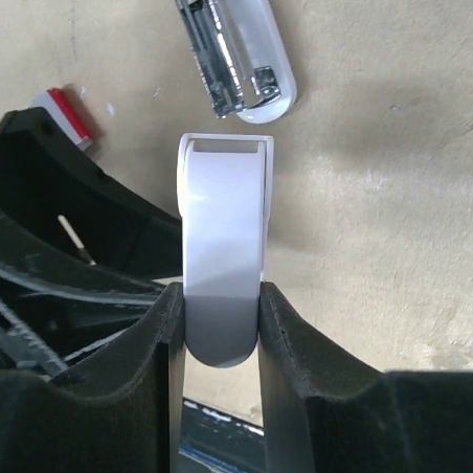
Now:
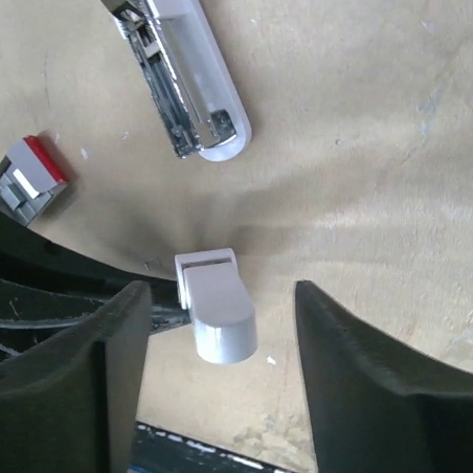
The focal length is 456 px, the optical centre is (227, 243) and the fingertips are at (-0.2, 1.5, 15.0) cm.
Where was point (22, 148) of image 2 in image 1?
[46, 100]
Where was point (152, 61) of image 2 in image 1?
[193, 8]
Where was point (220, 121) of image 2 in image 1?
[263, 80]
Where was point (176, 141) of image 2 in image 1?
[215, 99]
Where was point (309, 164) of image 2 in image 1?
[357, 131]
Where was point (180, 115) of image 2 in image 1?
[221, 70]
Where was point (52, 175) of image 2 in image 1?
[77, 131]
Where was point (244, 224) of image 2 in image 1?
[279, 193]
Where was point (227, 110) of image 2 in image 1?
[272, 67]
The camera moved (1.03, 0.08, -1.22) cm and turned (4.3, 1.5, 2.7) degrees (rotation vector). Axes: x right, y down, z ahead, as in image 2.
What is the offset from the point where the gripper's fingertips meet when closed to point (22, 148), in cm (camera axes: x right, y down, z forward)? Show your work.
Same point in image 1: (46, 100)
Lens distortion: small
With the camera's turn undone = (46, 100) rotated by (-4.3, -1.5, -2.7) degrees = (30, 144)
Parallax in x = 30 - 22 = 8 px, too small to triangulate
Depth ~ 27.0 cm
Right of the camera = (x - centre x) * depth / focal length = (22 - 227) * 27.0 / 456 = -12.1 cm
Down from the camera = (y - centre y) * depth / focal length = (148 - 243) * 27.0 / 456 = -5.6 cm
From the fingertips = (right, down, depth) - fingertips = (-12.1, -5.6, 27.0) - (-0.2, 1.5, 15.0) = (-11.9, -7.1, 12.0) cm
If I closed now, would that point be between the fingertips? no
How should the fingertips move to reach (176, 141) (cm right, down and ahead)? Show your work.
Same point in image 1: (215, 99)
Lens distortion: small
With the camera's turn undone = (215, 99) rotated by (-4.3, -1.5, -2.7) degrees = (198, 137)
Parallax in x = 198 - 176 = 22 px
Pixels from centre = 198 - 227 = -29 px
Depth = (focal length * move right - pixels from centre * move ahead) / parallax = (456 * 1.03 - (-29) * (-1.22)) / 22 = (469.68 - 35.38) / 22 = 434.3 / 22 = 19.7 cm
Right of the camera = (x - centre x) * depth / focal length = (176 - 227) * 19.7 / 456 = -2.2 cm
Down from the camera = (y - centre y) * depth / focal length = (141 - 243) * 19.7 / 456 = -4.4 cm
From the fingertips = (right, down, depth) - fingertips = (-2.2, -4.4, 19.7) - (-0.2, 1.5, 15.0) = (-2.0, -5.9, 4.7) cm
If I closed now, would that point be between the fingertips? no
